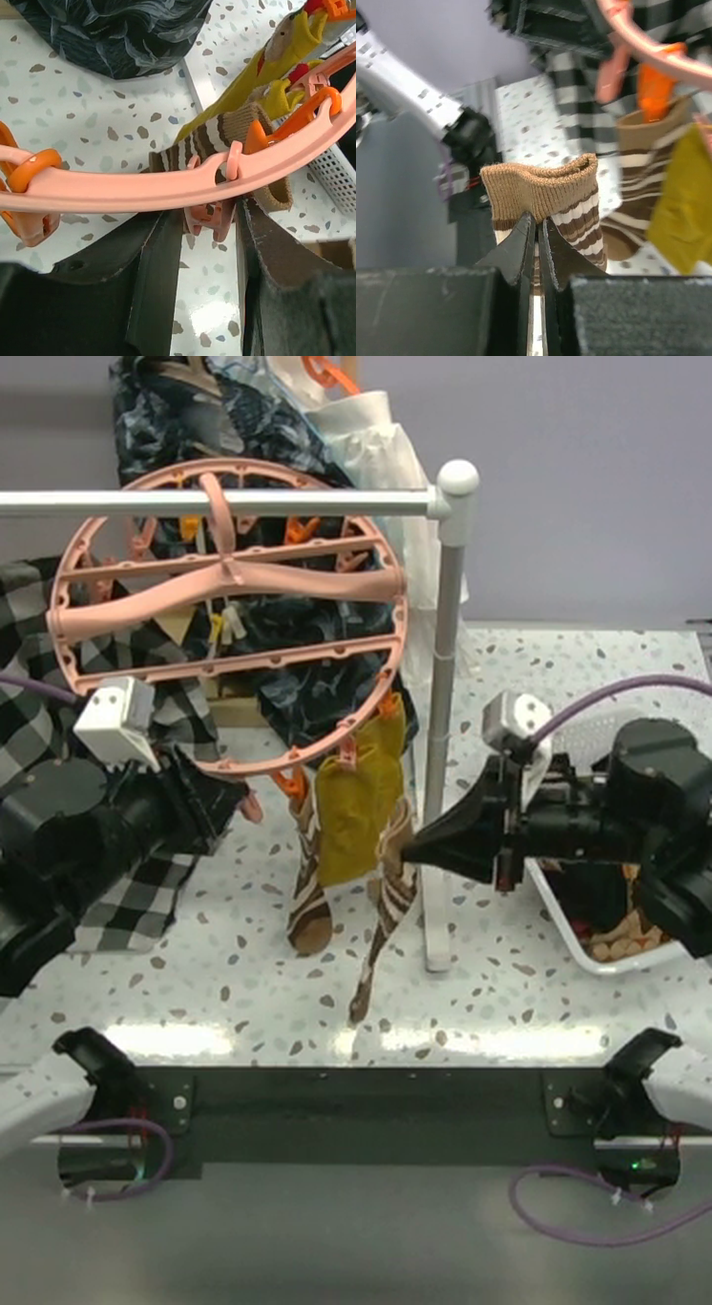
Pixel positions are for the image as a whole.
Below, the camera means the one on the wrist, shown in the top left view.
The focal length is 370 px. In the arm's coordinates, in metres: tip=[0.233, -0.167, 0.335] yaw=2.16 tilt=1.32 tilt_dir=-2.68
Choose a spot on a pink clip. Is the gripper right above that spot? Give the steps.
Pink clip: at (209, 218)
Going straight down, the gripper lands at: (208, 191)
Error right in the picture: about 0.002 m
Error up in the picture: about -0.009 m
Picture right, in the arm's axes = (cos(yaw), sin(yaw)) = (cos(2.16), sin(2.16)) = (-0.556, 0.831)
Picture up, in the arm's axes = (-sin(yaw), cos(yaw)) = (-0.831, -0.556)
Move = error right * picture right + error up * picture up = 0.002 * (-0.556, 0.831) + (-0.009) * (-0.831, -0.556) = (0.006, 0.007) m
New position = tip + move = (0.233, -0.167) + (0.006, 0.007) = (0.239, -0.160) m
Distance to move = sqrt(0.006^2 + 0.007^2) = 0.009 m
Lined up (within 0.02 m)? 0.009 < 0.02, so yes
